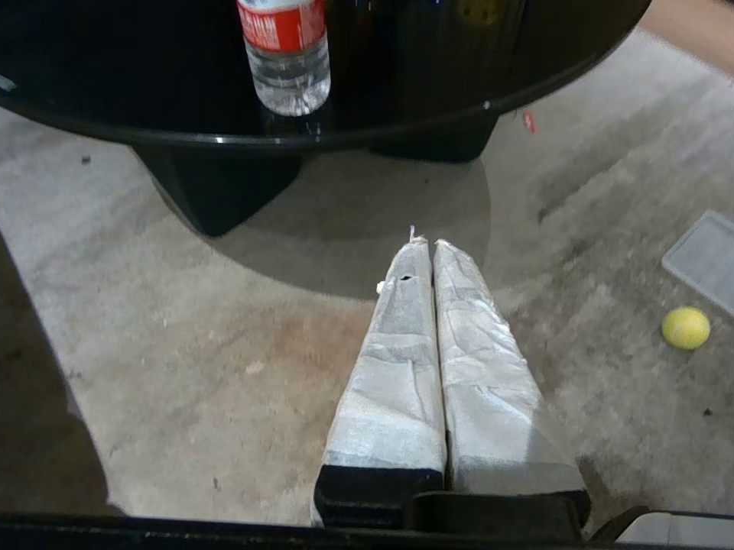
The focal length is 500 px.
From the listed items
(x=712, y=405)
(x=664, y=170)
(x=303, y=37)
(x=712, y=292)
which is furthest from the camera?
(x=664, y=170)

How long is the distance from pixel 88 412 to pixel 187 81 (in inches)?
20.70

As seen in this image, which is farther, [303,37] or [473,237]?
[473,237]

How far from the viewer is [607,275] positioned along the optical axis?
0.841 m

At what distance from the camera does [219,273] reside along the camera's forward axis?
85.2 cm

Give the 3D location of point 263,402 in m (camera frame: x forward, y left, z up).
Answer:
(0.729, 0.152, -0.188)

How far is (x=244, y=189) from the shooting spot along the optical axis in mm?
847

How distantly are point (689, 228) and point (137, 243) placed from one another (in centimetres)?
101.2

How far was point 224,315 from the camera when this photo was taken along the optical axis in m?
0.808

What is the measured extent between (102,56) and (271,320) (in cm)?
44.0

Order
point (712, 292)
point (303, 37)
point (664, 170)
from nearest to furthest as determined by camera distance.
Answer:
point (303, 37) < point (712, 292) < point (664, 170)

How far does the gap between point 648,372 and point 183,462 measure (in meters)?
0.703

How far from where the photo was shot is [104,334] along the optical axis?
793 mm

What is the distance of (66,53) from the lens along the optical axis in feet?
1.580

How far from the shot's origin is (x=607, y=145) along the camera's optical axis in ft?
3.343

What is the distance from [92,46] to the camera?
48.7 cm

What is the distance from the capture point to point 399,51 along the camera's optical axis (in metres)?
0.476

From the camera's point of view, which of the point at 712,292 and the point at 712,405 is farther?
the point at 712,292

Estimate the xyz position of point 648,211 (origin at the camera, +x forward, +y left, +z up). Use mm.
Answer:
(919, -537, 120)

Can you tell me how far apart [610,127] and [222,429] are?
972mm

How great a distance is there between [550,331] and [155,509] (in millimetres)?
629

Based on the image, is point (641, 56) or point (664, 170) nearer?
point (664, 170)

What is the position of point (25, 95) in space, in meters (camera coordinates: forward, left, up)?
(0.447, 0.302, 0.160)
